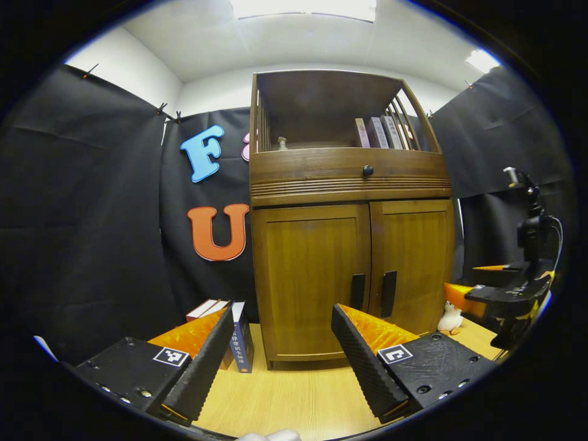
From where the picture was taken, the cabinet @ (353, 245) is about 41.9cm away.
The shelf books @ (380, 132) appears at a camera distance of 61.7cm.
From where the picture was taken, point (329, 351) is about 41.4cm away.
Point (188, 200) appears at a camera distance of 85.9cm.
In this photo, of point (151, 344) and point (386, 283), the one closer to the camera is point (151, 344).
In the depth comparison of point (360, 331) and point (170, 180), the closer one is point (360, 331).
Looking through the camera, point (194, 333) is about 9.2cm away.
